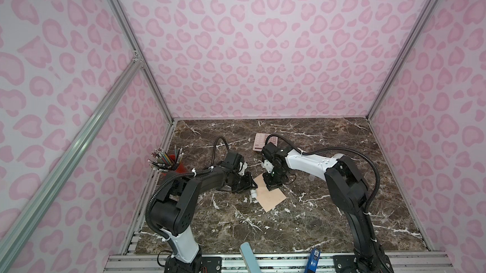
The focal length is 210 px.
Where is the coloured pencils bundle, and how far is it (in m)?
(159, 160), 0.857 m
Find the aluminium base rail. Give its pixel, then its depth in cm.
(427, 271), 74.5 cm
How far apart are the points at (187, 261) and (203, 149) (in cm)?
56.7
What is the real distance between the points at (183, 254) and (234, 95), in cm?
79.6
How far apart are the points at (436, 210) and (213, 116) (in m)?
1.146
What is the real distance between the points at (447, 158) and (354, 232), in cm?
45.1
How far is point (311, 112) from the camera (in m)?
1.250
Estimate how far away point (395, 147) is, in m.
1.060
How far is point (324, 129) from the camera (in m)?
1.179
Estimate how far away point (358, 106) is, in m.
1.222
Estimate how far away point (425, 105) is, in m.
0.876
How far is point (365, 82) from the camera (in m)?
1.091
